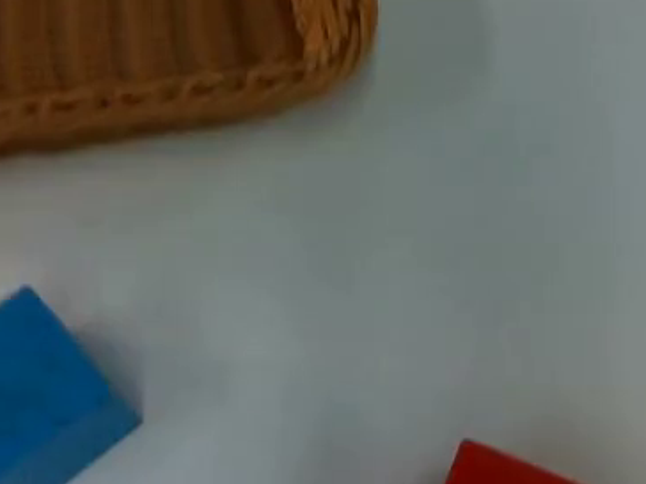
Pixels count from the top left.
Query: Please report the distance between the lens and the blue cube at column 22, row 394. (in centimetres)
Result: 35.2 cm
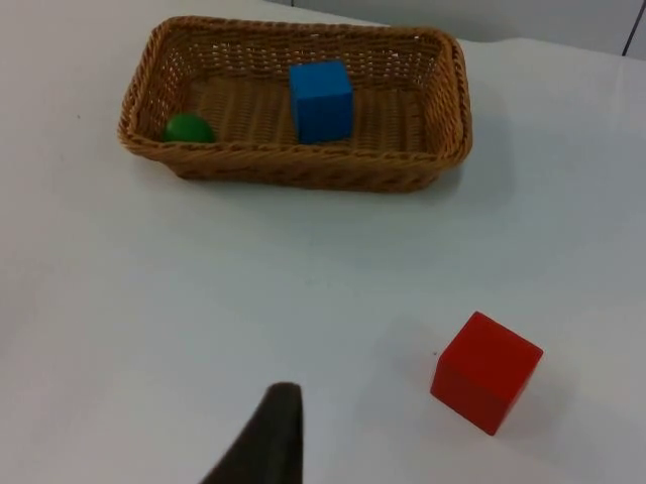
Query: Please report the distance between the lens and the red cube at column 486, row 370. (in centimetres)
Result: 37.3 cm
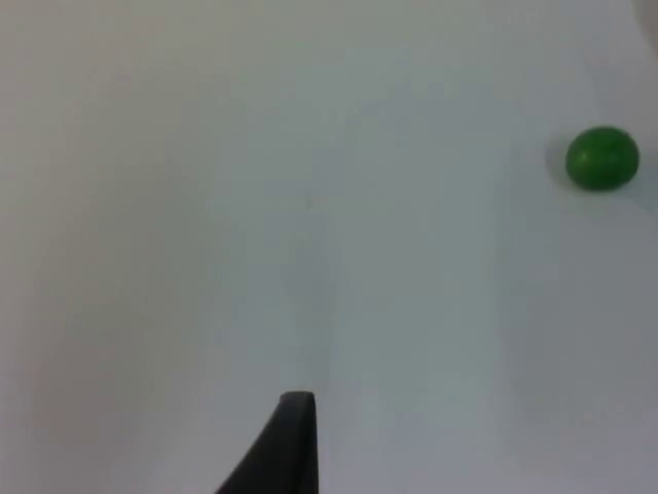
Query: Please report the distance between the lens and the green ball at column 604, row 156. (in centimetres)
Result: 40.6 cm
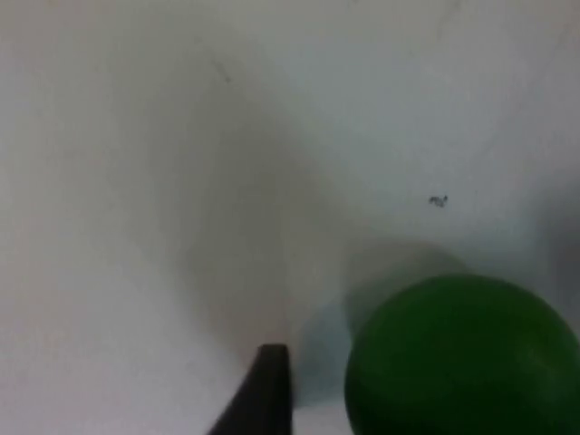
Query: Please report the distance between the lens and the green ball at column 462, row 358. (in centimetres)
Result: 9.5 cm
